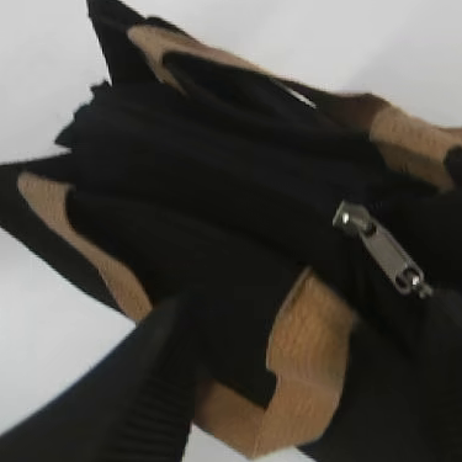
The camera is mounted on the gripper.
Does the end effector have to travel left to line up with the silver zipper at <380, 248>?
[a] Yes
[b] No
b
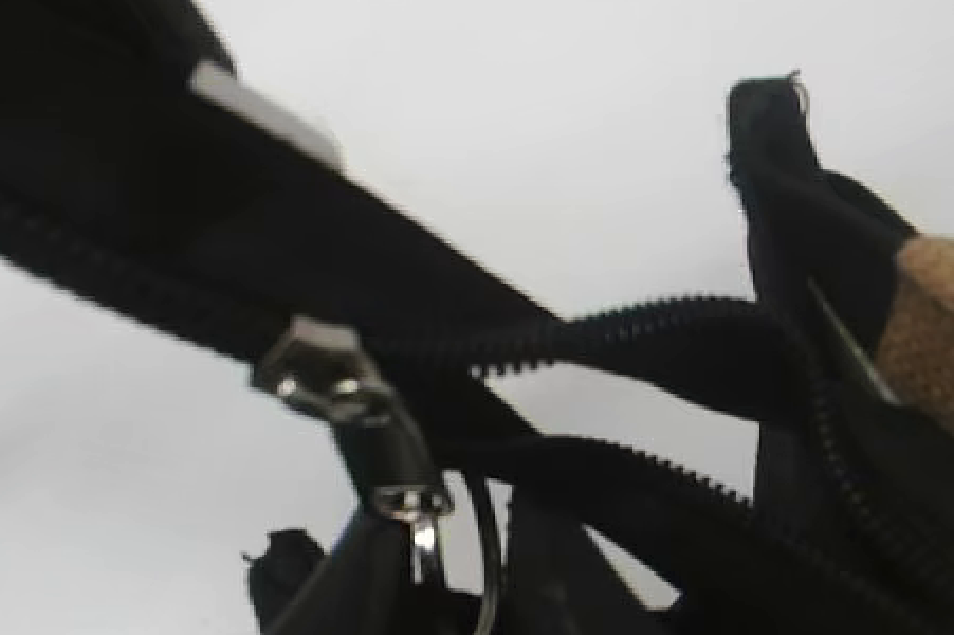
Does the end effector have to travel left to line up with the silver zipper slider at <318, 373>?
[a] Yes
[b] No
a
